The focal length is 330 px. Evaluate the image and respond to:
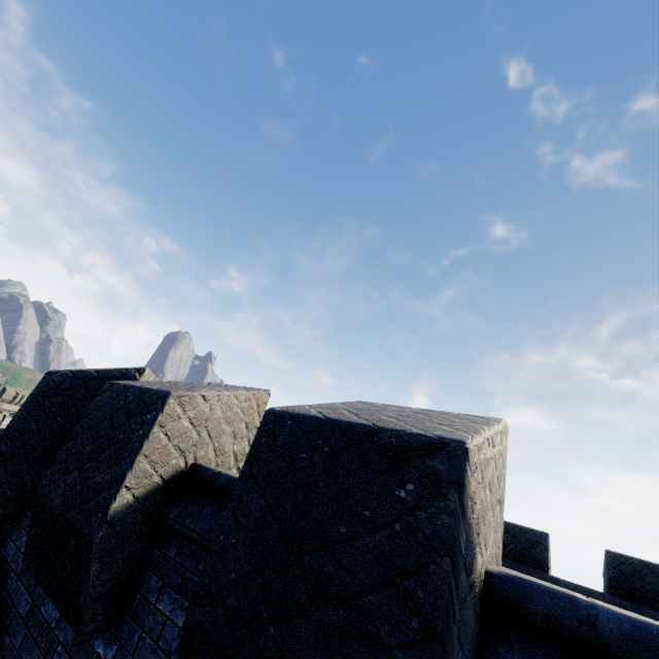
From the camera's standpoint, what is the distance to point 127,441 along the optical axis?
2898mm

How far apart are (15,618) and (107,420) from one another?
81.6 inches

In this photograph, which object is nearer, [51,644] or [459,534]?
[459,534]

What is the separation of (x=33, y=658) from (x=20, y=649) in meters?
0.28

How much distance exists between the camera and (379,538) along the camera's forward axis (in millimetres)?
1494

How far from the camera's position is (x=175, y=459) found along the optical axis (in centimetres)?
301

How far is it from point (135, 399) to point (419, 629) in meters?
3.00

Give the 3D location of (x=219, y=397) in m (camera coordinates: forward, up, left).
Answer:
(3.42, -0.71, 1.14)

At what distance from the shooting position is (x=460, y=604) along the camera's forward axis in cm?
129

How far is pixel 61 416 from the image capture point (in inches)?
181

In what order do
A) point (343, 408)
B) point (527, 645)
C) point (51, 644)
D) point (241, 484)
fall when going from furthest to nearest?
point (51, 644)
point (343, 408)
point (241, 484)
point (527, 645)

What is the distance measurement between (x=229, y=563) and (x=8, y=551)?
4021 mm

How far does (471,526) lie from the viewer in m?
1.46

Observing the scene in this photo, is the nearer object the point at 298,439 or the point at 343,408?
the point at 298,439

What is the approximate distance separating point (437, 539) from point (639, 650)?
34.4 inches

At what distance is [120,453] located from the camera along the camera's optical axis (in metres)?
2.85

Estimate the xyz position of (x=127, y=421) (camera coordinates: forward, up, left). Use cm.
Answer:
(307, -86, 188)

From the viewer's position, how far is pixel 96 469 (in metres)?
2.91

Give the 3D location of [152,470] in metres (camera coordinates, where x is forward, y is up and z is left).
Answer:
(2.84, -1.21, 1.52)

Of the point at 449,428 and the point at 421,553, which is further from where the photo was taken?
the point at 449,428

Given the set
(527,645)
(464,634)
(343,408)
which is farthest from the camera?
(343,408)

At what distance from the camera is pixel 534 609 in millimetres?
1507

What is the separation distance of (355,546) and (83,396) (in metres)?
4.89
